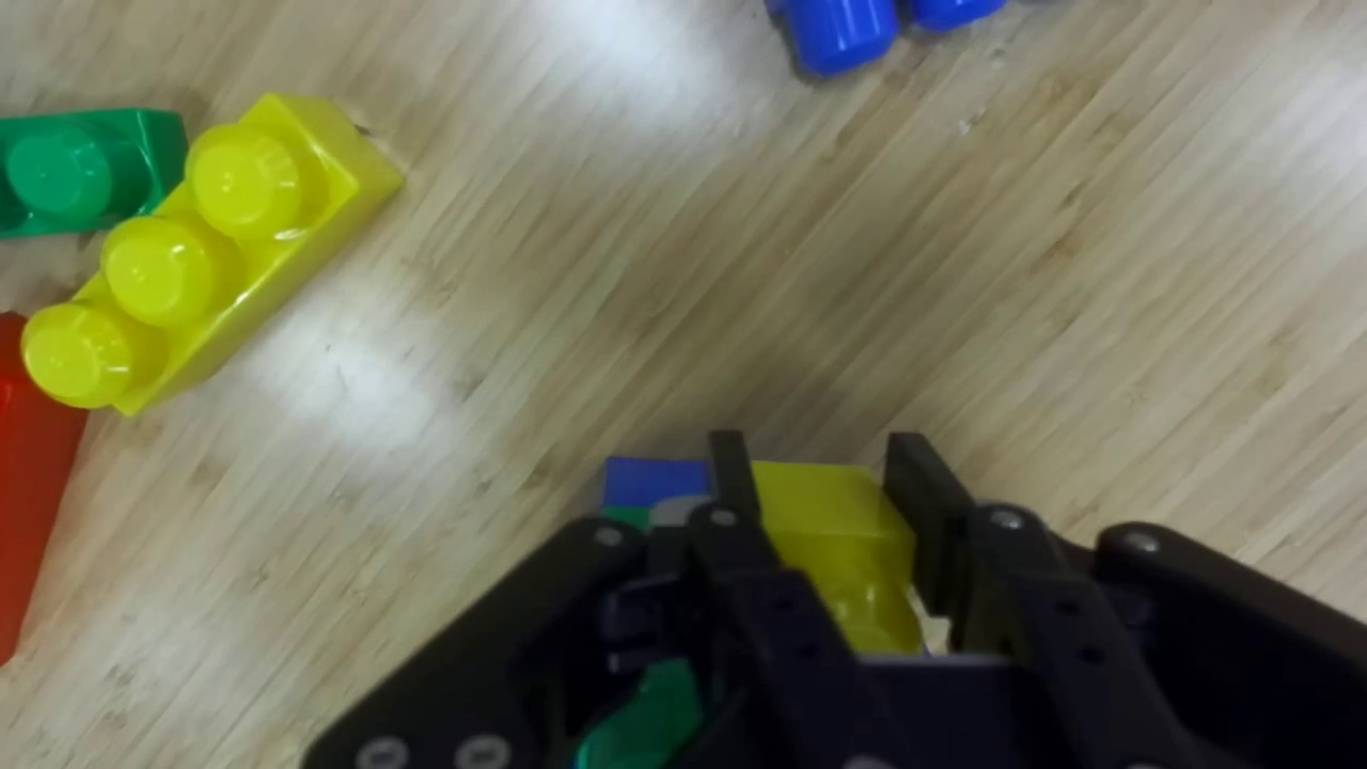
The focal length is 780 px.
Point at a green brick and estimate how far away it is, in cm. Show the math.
Location: (85, 177)
Edges: (87, 111), (97, 229)
Apparent size = √((97 − 87)² + (229 − 111)²) = 118 px
Physical size ≈ 3.1 cm
Depth = focal length × physical size / apparent size = 780 × 3.1 / 118 = 20.5 cm
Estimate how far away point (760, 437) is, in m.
0.259
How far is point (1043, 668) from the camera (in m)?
0.087
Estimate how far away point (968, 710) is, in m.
0.088
